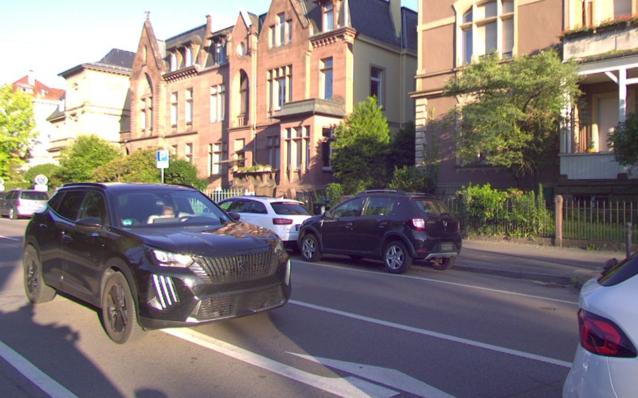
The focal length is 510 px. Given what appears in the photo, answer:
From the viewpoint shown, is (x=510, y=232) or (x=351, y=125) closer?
(x=510, y=232)

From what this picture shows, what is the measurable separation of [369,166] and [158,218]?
57.9 feet

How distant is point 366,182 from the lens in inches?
936

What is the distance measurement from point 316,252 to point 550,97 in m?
9.51

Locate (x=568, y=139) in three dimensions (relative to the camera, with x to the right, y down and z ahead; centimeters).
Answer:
(882, -205, 1703)

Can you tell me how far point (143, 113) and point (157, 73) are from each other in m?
4.52

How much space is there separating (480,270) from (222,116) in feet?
97.1

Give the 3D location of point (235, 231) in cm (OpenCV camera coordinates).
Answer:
(-87, 34, 558)

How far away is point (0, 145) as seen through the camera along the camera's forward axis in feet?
208

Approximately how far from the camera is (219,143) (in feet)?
120

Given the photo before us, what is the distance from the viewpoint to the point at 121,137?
156 ft

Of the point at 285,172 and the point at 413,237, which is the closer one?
the point at 413,237

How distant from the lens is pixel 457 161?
20.7 m

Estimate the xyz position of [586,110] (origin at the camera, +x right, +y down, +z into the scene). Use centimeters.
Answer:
(1005, -324, 1792)

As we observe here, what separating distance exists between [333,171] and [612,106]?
40.1 feet

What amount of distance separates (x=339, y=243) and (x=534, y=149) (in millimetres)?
8758

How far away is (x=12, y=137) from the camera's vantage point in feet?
211

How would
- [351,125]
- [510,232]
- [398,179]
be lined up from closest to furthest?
[510,232]
[398,179]
[351,125]

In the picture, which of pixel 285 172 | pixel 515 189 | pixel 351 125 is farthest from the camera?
pixel 285 172

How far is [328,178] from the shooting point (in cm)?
2707

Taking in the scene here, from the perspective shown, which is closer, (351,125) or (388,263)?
(388,263)

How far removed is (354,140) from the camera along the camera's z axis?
936 inches

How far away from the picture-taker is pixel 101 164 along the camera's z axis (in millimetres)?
39847
